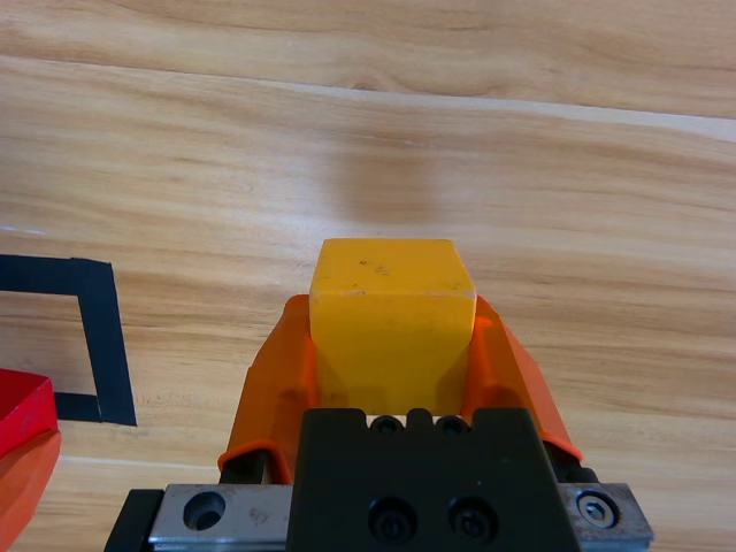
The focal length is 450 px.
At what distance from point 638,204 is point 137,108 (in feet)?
0.736

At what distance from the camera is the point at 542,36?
0.576 ft

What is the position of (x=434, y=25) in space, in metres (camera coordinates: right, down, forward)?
(0.026, -0.101, 0.174)

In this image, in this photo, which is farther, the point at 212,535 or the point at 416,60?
the point at 416,60

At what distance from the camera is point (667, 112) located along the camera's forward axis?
0.187 m

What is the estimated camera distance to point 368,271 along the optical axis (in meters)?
0.122

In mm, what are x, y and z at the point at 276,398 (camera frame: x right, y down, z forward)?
(-20, 25, 100)

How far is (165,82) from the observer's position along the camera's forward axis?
0.603 feet

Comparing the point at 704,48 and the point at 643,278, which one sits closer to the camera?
the point at 704,48

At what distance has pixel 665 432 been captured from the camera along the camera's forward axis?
0.852 feet

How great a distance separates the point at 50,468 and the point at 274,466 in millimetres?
182

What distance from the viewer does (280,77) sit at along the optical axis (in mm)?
183

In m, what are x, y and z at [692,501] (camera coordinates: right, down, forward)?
(0.206, 0.137, 0.283)

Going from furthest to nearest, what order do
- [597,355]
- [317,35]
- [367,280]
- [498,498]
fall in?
[597,355]
[317,35]
[367,280]
[498,498]

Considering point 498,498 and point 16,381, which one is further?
point 16,381

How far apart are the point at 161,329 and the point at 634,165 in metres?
0.239

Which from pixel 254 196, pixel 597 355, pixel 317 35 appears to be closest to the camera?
pixel 317 35

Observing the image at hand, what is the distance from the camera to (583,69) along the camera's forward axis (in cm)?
18.1

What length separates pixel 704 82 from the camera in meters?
0.182

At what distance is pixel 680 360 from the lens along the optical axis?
239 mm

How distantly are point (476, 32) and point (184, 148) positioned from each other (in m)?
0.130

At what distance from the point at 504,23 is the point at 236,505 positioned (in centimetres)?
18.6

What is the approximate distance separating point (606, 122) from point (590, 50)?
30 mm
